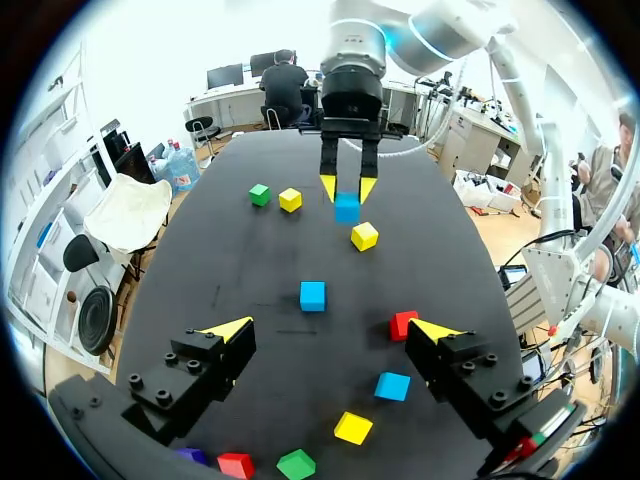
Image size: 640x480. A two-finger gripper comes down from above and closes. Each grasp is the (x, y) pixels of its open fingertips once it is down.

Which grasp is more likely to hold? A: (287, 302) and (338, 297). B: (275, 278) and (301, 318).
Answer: A

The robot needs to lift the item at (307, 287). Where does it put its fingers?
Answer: [[294, 299], [331, 300]]

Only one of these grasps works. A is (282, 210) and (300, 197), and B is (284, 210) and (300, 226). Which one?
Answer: A

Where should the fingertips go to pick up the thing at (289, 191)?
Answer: [[273, 212], [307, 195]]

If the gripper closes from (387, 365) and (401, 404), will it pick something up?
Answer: Yes

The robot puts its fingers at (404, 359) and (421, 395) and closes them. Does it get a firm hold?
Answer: No

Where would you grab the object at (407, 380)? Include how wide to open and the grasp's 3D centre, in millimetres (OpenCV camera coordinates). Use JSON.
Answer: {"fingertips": [[368, 382], [408, 391]], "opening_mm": 54, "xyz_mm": [71, 171, 203]}

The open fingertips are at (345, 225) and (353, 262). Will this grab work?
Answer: No

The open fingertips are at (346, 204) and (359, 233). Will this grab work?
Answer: No

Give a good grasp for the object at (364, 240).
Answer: [[357, 224], [370, 260]]

